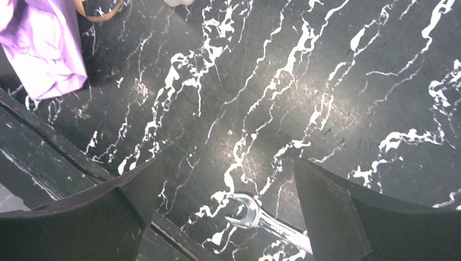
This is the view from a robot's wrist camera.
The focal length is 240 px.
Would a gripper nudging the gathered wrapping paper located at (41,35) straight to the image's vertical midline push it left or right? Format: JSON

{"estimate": "right"}

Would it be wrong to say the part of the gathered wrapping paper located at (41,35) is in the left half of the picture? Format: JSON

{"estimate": "no"}

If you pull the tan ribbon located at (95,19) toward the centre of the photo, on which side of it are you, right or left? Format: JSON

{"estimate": "right"}

